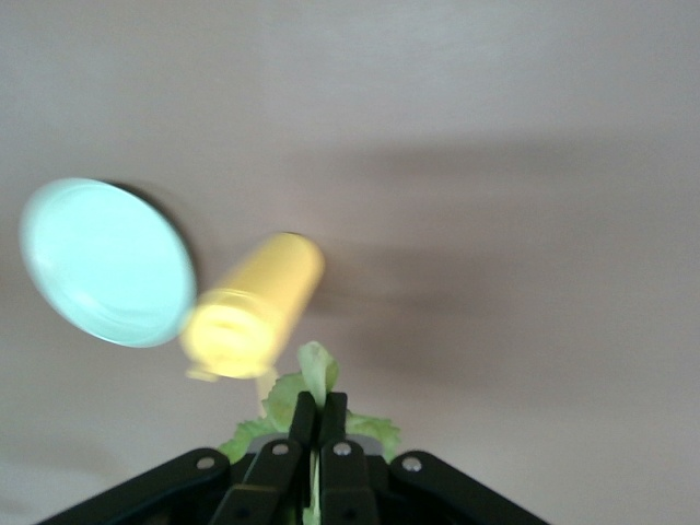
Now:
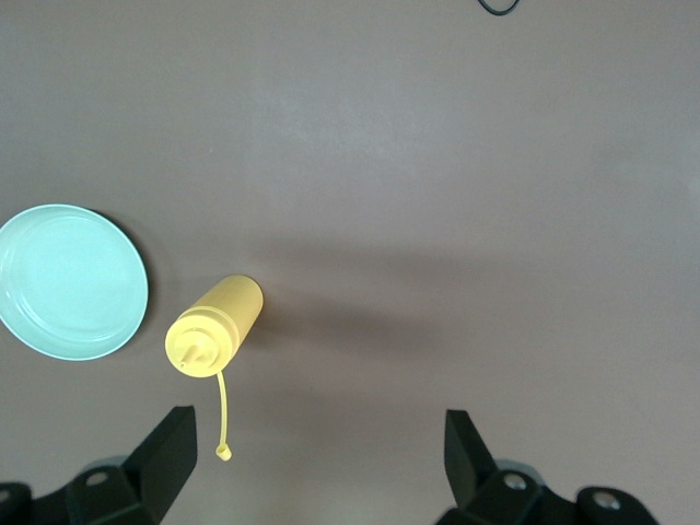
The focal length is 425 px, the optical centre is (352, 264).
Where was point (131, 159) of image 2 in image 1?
[134, 111]
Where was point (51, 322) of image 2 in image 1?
[106, 307]
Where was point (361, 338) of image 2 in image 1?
[444, 293]
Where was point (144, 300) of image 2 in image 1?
[184, 276]
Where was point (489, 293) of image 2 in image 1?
[621, 216]
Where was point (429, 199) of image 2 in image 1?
[520, 92]
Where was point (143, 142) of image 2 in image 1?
[142, 88]
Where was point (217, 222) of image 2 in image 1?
[245, 173]
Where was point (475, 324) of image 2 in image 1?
[601, 260]
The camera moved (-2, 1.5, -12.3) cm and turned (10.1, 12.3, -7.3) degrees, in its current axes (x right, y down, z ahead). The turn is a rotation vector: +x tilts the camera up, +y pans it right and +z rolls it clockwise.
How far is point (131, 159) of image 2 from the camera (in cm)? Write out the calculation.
In image 1: (134, 111)
Lens distortion: small
Without the rotation = (134, 111) rotated by (-10.1, -12.3, 7.3) degrees = (39, 142)
Disparity in x = 39 − 131 = -92 px
Pixels from centre = 39 − 352 = -313 px
Depth = (focal length × move right − pixels from centre × move ahead) / disparity = (425 × (-2) − (-313) × (-12.3)) / (-92) = (-850 − 3849.9) / (-92) = -4699.9 / (-92) = 51.1 cm
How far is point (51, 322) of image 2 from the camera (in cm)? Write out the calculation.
In image 1: (106, 307)
Lens distortion: small
Without the rotation = (106, 307) rotated by (-10.1, -12.3, 7.3) degrees = (-56, 354)
Disparity in x = -56 − 51 = -107 px
Pixels from centre = -56 − 352 = -408 px
Depth = (focal length × move right − pixels from centre × move ahead) / disparity = (425 × (-2) − (-408) × (-12.3)) / (-107) = (-850 − 5018.4) / (-107) = -5868.4 / (-107) = 54.8 cm
